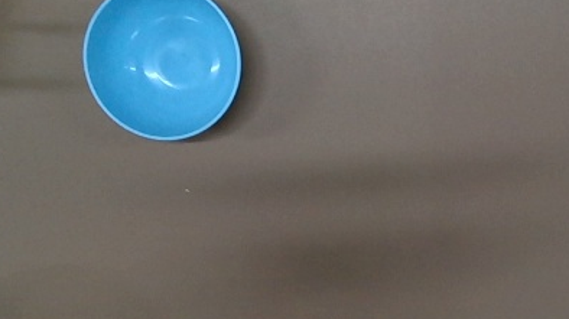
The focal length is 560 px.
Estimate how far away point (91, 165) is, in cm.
54.4
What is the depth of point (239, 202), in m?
0.548
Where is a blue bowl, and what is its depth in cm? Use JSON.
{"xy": [161, 51], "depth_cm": 51.1}
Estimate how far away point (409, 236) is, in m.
0.551
